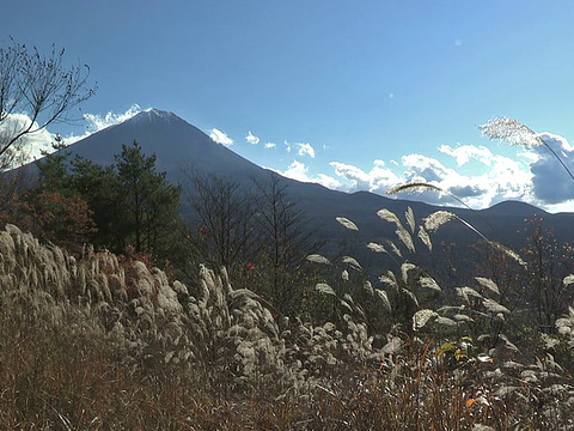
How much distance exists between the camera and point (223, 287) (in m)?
5.19

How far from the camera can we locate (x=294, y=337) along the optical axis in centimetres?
520

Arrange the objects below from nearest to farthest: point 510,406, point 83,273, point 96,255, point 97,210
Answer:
point 510,406, point 83,273, point 96,255, point 97,210

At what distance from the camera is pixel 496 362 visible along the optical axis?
11.7ft

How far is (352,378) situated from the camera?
3.06 m

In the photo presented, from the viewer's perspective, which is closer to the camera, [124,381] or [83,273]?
[124,381]

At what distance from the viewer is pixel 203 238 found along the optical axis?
21182mm

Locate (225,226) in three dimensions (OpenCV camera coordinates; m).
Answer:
(-2.60, 0.48, 21.05)

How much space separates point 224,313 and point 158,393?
1.28 metres

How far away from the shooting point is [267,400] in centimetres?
332

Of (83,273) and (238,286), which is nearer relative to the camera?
(83,273)

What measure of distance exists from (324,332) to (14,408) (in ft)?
7.95

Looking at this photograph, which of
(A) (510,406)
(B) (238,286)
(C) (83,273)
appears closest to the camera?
(A) (510,406)

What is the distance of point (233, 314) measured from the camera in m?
5.14

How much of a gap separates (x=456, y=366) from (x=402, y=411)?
1.24 m

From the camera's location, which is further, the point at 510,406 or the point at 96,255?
the point at 96,255

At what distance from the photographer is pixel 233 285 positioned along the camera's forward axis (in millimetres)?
9240

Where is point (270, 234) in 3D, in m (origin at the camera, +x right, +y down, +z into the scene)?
(-0.66, 0.77, 20.45)

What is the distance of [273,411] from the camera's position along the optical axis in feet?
9.86

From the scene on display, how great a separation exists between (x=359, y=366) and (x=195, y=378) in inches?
50.7

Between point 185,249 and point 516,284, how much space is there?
1716 centimetres

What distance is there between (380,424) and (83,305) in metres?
4.35

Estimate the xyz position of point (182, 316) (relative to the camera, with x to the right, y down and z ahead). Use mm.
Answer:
(-1008, 975, 4809)
